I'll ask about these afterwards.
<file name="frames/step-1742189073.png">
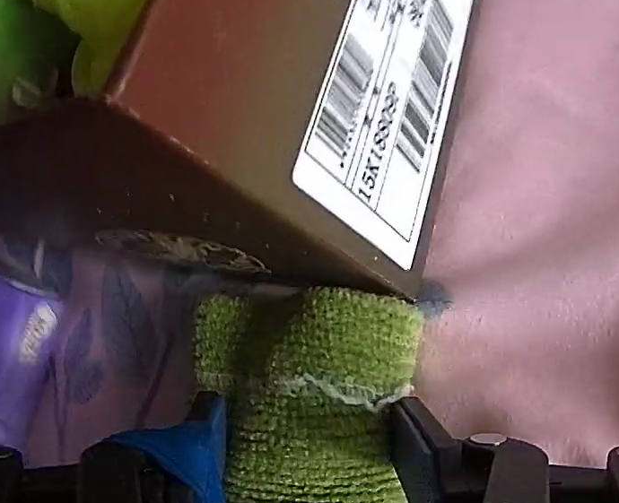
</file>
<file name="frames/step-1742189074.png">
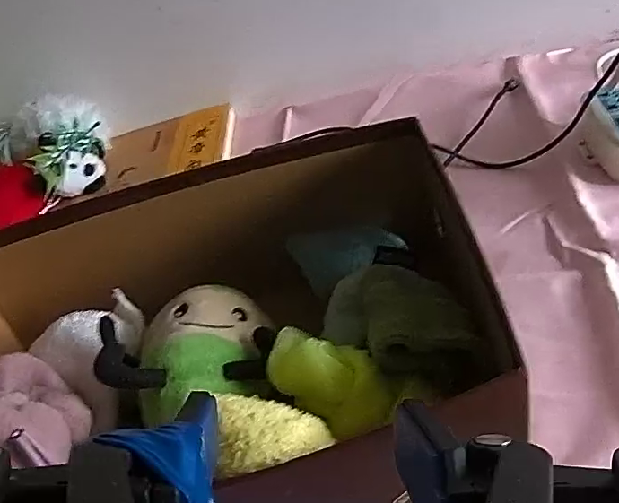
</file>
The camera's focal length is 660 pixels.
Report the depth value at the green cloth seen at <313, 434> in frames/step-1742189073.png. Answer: 13.1 cm.
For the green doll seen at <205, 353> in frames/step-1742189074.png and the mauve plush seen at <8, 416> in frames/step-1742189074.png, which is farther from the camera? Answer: The green doll.
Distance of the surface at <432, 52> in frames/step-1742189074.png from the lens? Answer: 63.0 cm.
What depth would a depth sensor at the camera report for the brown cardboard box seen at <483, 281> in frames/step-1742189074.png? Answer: 28.2 cm.
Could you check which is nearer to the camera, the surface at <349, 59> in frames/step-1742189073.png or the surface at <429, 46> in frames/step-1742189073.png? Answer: The surface at <349, 59> in frames/step-1742189073.png.
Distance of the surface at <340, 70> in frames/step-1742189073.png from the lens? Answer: 12.6 cm.
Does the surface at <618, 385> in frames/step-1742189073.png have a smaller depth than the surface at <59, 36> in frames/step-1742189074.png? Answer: Yes.
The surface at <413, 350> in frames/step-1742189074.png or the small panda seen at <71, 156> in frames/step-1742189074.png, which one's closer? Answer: The surface at <413, 350> in frames/step-1742189074.png.
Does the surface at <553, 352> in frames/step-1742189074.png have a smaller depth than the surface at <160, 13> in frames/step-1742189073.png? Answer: No.
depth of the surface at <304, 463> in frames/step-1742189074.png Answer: 23.0 cm.
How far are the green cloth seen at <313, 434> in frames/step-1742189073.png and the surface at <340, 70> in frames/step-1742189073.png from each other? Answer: 7.2 cm.
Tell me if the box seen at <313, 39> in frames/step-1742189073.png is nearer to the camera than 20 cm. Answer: Yes.
